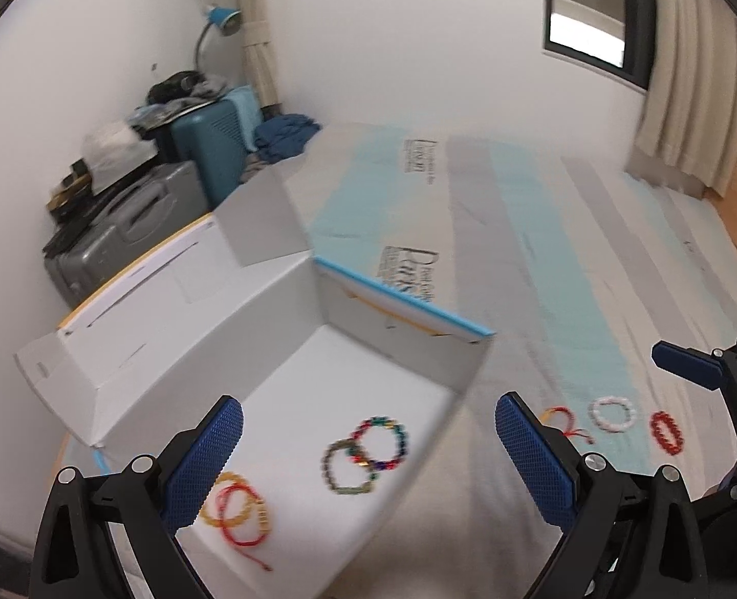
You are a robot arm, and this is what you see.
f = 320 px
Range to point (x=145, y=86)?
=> Estimated at 62.9 centimeters.
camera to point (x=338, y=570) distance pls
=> Around 21.7 centimeters.
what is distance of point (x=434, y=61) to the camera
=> Close to 83.9 centimeters.
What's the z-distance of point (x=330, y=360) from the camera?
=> Looks like 40.5 centimeters.
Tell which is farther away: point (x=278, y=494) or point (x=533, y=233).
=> It would be point (x=533, y=233).
